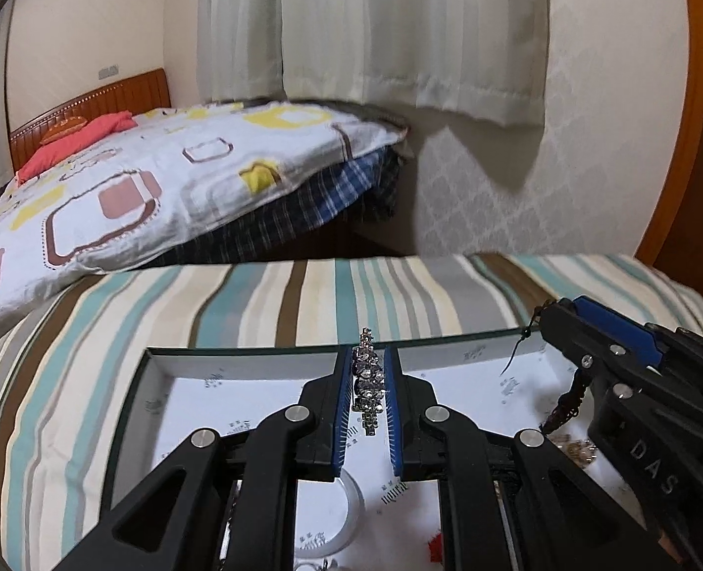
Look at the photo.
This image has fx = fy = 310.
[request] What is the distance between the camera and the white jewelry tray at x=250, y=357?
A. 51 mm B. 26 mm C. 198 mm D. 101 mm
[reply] C. 198 mm
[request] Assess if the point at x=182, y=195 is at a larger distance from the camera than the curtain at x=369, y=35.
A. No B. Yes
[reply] A. No
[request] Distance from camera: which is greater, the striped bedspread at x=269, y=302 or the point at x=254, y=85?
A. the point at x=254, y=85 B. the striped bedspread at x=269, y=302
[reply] A. the point at x=254, y=85
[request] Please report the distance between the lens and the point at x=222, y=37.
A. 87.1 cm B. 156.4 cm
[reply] A. 87.1 cm
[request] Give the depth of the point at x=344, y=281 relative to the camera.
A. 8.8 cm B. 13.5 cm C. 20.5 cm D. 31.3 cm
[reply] D. 31.3 cm
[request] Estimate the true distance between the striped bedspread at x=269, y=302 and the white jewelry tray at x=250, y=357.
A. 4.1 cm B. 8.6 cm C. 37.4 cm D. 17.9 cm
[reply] B. 8.6 cm
